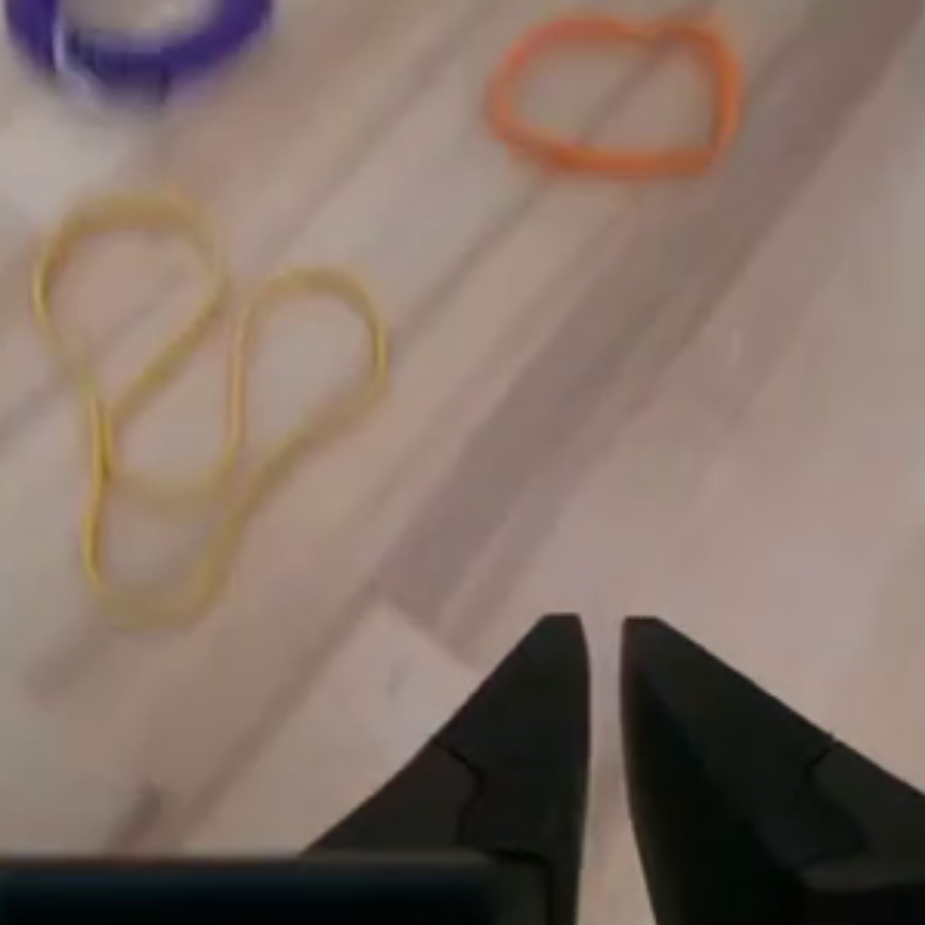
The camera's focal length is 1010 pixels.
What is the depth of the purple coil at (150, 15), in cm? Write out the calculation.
Actual span ≈ 5.4 cm
Edges: (7, 15), (270, 15)
Apparent span = 270 − 7 = 263 px
Distance = focal length × actual span / apparent span = 1010 × 5.4 / 263 = 20.7 cm
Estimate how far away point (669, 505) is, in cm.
21.9
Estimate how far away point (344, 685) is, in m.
0.189
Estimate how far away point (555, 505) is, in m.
0.212
